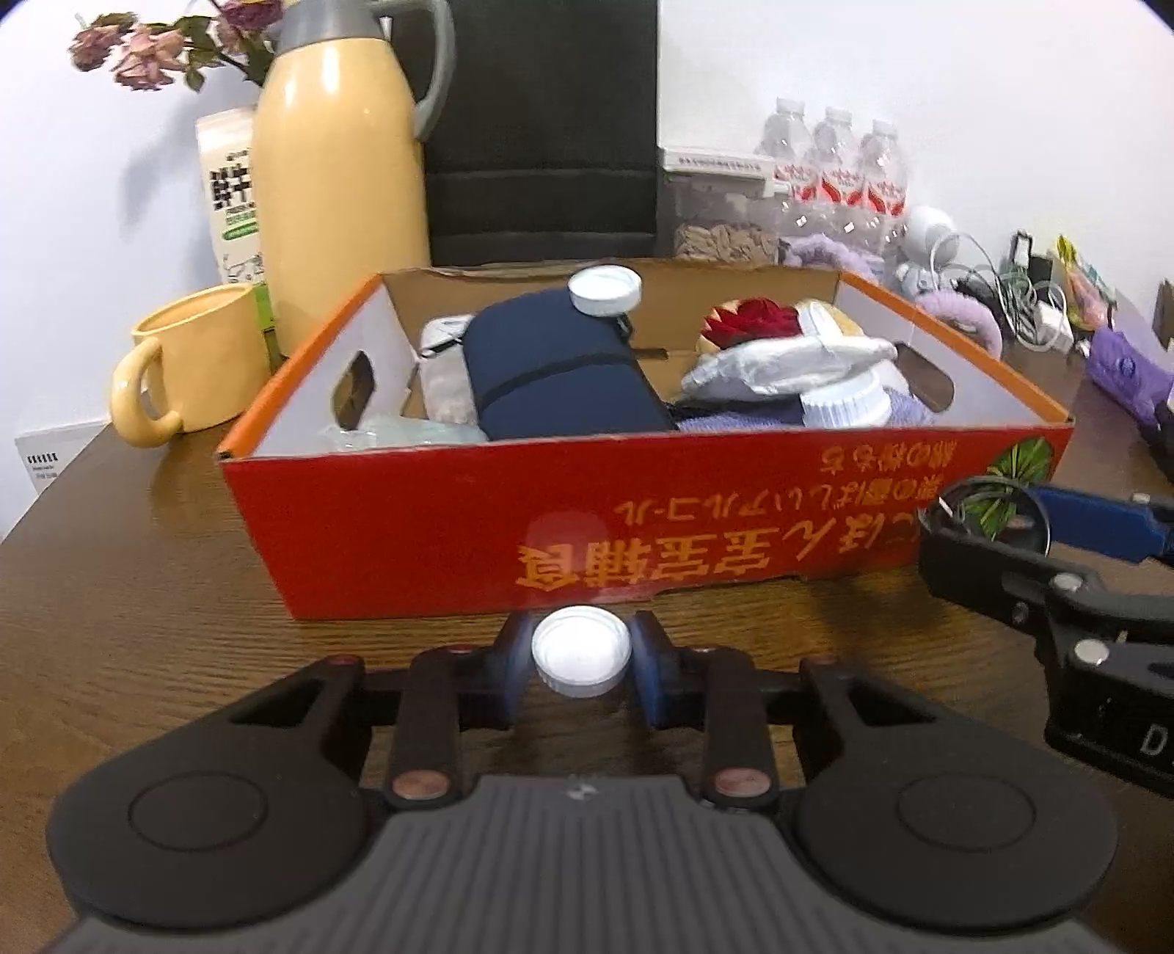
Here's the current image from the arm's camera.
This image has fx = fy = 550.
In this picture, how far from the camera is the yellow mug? 27.6 cm
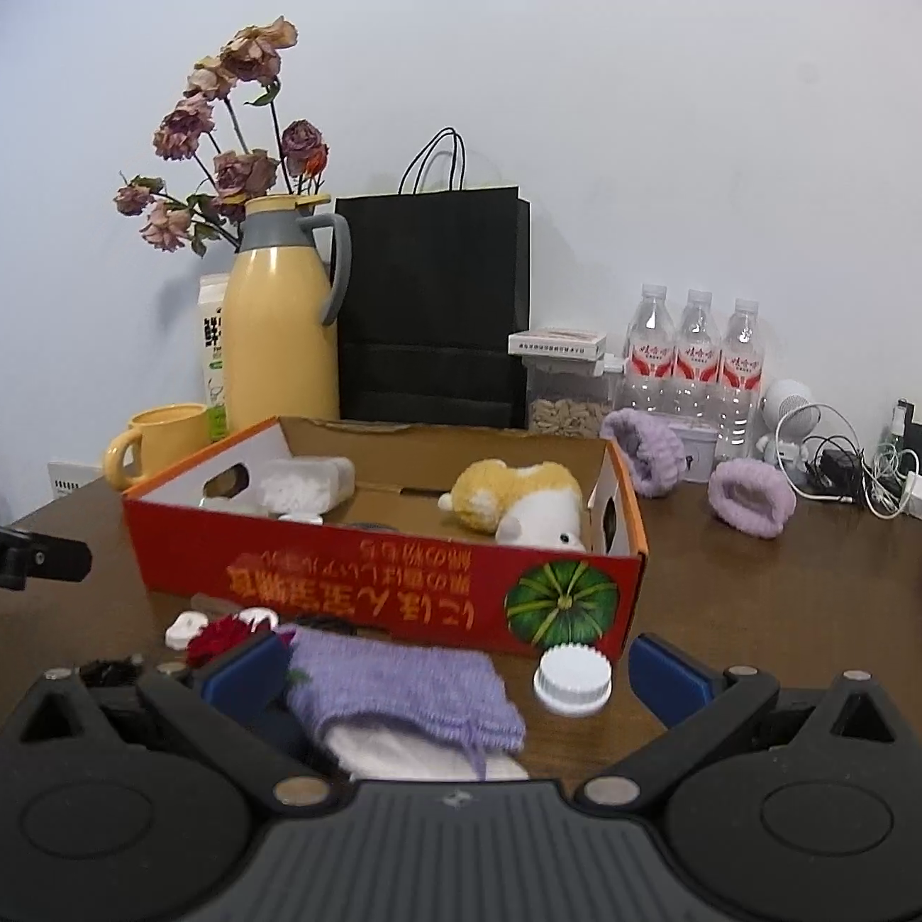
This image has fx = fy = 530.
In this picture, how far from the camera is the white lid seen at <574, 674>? 25.0 cm
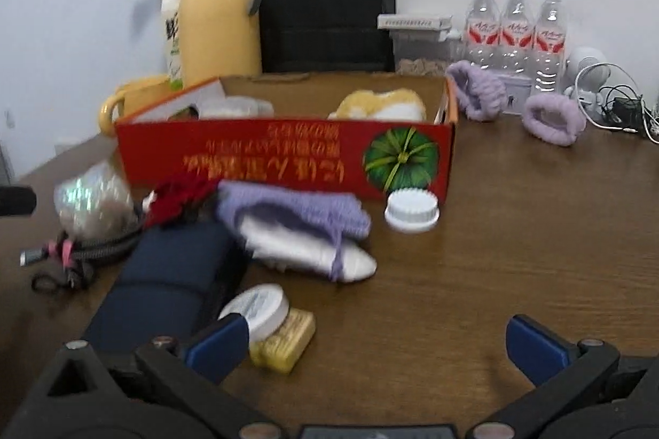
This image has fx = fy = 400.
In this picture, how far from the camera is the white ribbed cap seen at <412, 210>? 28.4 cm
